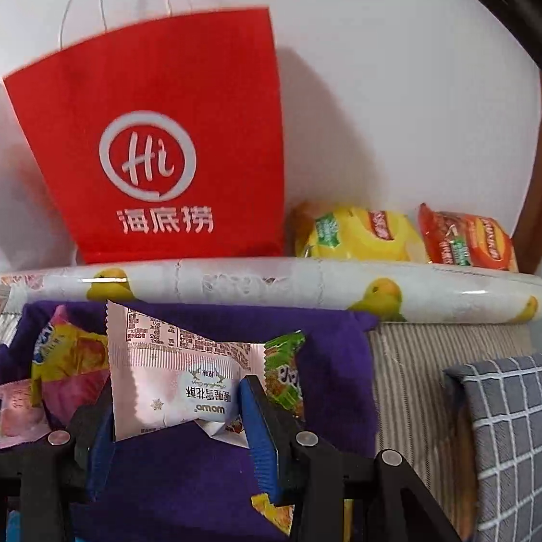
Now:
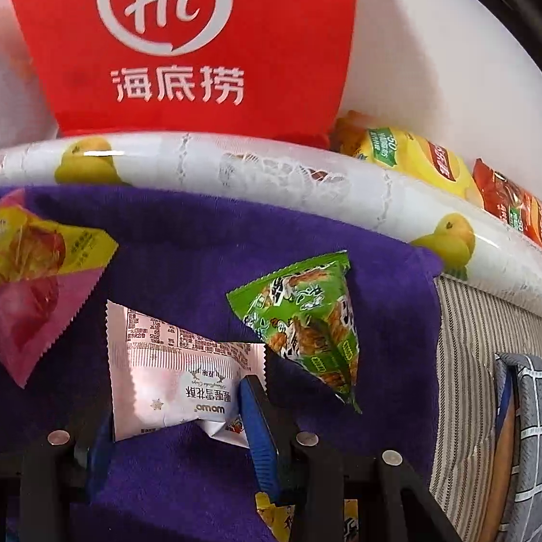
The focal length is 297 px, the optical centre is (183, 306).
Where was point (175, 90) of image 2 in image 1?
[165, 225]
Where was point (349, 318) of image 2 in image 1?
[287, 378]
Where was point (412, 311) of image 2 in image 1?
[348, 360]
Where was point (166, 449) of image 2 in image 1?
[187, 474]
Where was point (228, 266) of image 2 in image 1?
hidden
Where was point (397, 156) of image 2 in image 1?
[339, 236]
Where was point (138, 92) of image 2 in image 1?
[138, 227]
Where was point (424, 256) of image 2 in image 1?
[356, 319]
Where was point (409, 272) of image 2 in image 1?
[344, 333]
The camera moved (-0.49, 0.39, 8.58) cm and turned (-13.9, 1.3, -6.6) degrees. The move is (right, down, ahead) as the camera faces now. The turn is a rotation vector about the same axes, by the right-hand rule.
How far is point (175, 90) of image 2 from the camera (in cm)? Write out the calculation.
Same point in image 1: (165, 225)
Lens distortion: too large to triangulate
Estimated depth ≈ 16.2 cm
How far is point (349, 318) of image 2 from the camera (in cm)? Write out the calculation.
Same point in image 1: (287, 378)
Lens distortion: too large to triangulate
Estimated depth ≈ 11.0 cm
